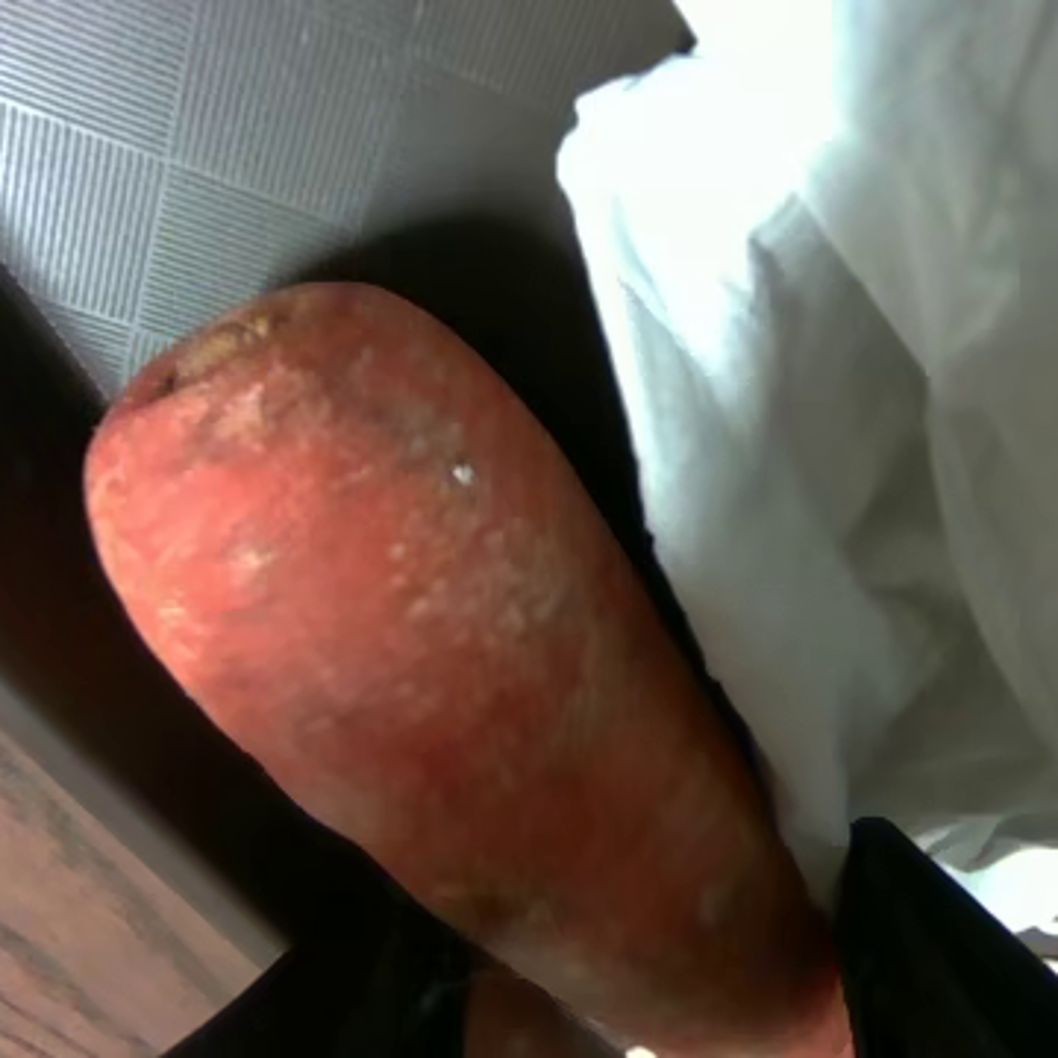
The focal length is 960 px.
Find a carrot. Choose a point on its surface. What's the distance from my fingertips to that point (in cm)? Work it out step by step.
Where the fingertips would meet: at (640, 869), depth: about 9.5 cm
Carrot: at (371, 574), depth: about 6.2 cm
Ahead = object depth - fingertip depth = 6.2 - 9.5 = -3.3 cm
Right of the fingertips: about -1.7 cm
Down from the fingertips: about -3.1 cm
Straight-line distance = sqrt(ahead^2 + right^2 + down^2) = sqrt((-3.3)^2 + (-1.7)^2 + (-3.1)^2) = 4.8 cm
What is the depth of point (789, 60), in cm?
6.4
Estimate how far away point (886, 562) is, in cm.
8.3
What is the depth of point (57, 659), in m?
0.07
